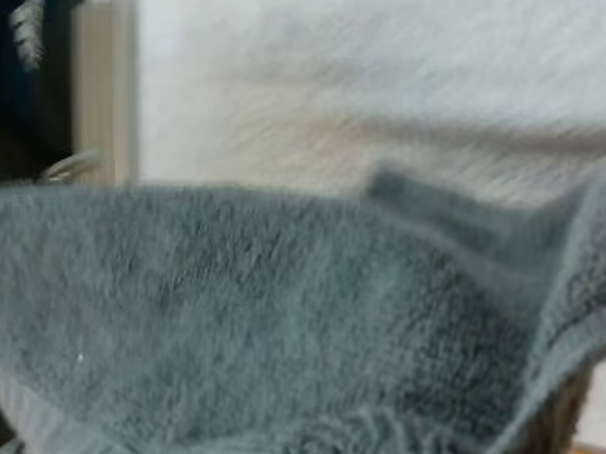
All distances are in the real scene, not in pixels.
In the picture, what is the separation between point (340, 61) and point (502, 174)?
0.387 ft

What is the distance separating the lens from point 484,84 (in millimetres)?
449

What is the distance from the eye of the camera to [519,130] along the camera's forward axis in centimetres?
43.8

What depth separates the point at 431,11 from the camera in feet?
1.516

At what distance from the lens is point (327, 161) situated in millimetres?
534

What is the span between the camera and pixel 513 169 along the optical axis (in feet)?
1.456

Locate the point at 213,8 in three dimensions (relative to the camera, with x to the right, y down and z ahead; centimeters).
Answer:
(-5.4, -13.3, 59.9)

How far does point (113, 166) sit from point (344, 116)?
0.861 ft

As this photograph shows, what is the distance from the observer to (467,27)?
0.449 metres

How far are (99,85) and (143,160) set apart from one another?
7.8cm

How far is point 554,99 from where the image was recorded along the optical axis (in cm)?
41.9

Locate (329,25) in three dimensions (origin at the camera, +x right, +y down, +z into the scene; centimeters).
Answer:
(1.5, -10.7, 51.6)

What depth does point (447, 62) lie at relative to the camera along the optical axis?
1.523ft

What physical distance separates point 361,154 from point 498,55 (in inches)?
4.07

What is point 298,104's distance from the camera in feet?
1.798

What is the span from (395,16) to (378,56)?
0.078ft

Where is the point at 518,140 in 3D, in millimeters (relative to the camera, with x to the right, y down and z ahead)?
(100, -41, 439)
